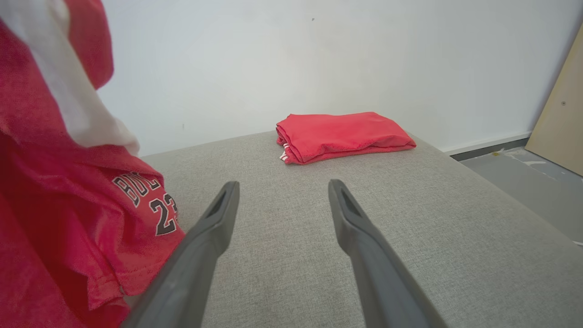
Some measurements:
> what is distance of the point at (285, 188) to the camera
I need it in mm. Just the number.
297
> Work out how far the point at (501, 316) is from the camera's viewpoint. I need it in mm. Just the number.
157
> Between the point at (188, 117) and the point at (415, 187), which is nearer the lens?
point at (415, 187)
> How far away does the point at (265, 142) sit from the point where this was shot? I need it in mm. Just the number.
428
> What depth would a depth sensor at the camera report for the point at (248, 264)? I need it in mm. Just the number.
214
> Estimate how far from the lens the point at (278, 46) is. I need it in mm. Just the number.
545
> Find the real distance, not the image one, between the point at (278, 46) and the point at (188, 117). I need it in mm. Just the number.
296
